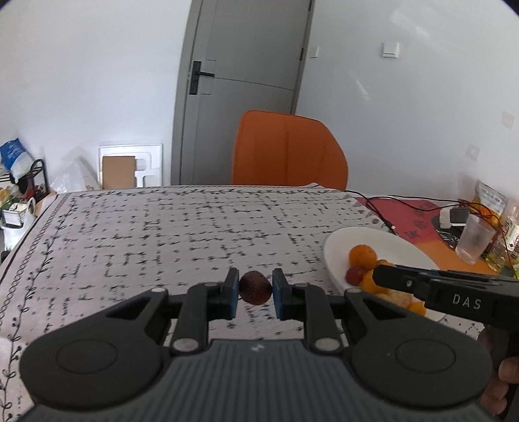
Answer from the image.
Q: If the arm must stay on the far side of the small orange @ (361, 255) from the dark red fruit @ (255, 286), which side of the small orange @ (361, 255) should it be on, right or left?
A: Right
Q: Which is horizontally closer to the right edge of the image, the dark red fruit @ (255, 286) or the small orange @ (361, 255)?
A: The small orange
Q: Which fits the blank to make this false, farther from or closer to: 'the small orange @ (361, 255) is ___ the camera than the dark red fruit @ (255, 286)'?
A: Closer to
